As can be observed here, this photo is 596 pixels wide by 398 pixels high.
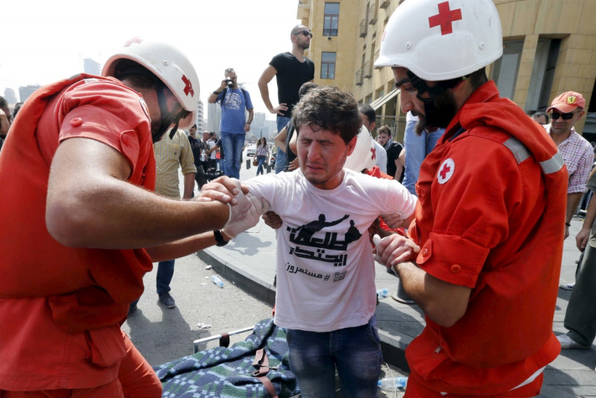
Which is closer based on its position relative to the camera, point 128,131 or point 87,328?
point 128,131

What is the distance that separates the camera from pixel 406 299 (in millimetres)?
4020

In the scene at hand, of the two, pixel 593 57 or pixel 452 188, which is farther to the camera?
pixel 593 57

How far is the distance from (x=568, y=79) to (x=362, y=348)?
1662 centimetres

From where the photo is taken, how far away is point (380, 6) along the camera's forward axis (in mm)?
23035

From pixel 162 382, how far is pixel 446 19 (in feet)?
9.93

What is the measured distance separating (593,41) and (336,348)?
1783 cm

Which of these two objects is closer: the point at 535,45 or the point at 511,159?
the point at 511,159

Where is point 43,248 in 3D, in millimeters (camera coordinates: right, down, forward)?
(-822, 159, 1115)

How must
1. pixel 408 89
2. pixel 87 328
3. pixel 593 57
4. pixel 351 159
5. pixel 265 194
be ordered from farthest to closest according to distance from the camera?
pixel 593 57
pixel 351 159
pixel 265 194
pixel 408 89
pixel 87 328

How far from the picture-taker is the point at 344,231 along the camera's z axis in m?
1.94

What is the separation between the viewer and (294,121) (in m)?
2.10

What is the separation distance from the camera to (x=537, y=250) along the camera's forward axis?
3.85 feet

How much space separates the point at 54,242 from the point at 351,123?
5.01 feet

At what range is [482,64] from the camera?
1374mm

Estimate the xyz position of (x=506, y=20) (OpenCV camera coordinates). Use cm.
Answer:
(858, -735, 1423)

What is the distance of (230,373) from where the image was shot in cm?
276

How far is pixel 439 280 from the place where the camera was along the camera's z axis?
111 cm

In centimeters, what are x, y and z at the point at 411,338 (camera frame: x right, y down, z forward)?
(107, 132, 324)

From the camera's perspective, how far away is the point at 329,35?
34.1 m

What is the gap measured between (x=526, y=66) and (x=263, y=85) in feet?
45.7

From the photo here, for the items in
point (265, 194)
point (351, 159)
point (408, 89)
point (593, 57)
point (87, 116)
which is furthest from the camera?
point (593, 57)

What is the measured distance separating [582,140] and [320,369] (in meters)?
4.53
